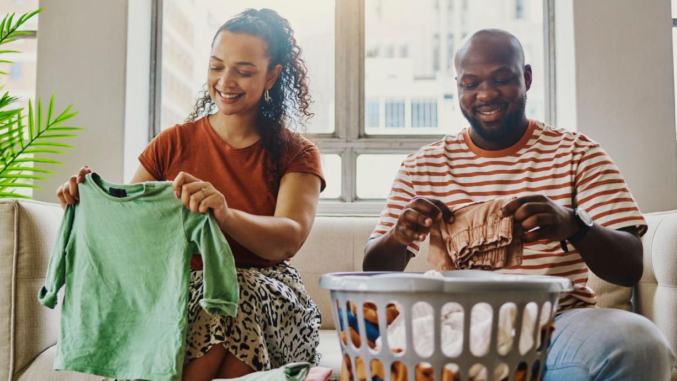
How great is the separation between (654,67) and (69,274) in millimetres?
2506

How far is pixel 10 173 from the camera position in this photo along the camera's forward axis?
281 cm

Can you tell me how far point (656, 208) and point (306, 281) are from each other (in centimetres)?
156

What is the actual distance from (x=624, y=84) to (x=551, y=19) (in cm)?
60

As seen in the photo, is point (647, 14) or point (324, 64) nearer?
point (647, 14)

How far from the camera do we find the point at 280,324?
4.65 ft

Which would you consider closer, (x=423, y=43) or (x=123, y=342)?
(x=123, y=342)

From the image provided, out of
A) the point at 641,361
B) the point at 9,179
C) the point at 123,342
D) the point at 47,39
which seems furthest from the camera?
the point at 47,39

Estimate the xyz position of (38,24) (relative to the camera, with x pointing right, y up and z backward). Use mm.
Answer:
(-1435, 796, -2842)

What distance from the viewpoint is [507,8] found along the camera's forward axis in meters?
3.13

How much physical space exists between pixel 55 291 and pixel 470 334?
1.12m

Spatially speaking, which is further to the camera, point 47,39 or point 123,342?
point 47,39

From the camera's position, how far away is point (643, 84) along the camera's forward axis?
105 inches

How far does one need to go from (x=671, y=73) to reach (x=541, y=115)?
0.63 meters

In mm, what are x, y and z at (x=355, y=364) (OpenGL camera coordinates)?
(23, -238, -812)

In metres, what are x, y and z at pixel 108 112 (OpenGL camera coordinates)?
(-1.09, 0.37, -2.82)

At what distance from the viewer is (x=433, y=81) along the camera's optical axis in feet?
10.3

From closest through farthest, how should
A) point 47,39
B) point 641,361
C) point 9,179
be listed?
point 641,361 < point 9,179 < point 47,39

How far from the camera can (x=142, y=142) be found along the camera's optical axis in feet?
9.96

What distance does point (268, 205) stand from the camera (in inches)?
64.6

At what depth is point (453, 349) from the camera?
740 mm

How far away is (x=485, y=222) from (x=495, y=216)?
0.02 m

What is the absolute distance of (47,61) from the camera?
9.31ft
